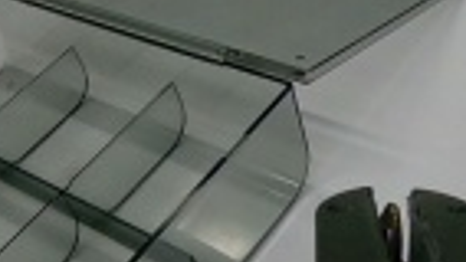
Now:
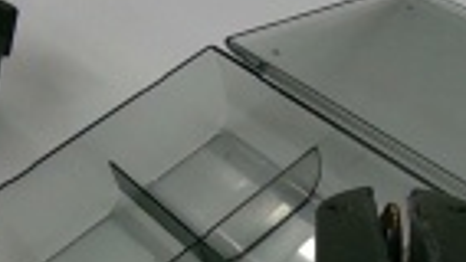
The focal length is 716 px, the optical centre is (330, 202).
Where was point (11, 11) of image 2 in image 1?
out of view
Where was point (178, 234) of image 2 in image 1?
out of view
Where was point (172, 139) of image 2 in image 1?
out of view
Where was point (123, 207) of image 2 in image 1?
out of view
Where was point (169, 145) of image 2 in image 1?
out of view
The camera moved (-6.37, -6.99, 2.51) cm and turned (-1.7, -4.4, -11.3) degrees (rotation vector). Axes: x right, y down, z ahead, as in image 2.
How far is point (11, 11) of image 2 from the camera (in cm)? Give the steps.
Match in image 1: out of view, so can't triangulate
Estimated depth ~ 30.0 cm
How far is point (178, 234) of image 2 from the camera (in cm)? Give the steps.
Match in image 1: out of view, so can't triangulate
Estimated depth ~ 27.0 cm
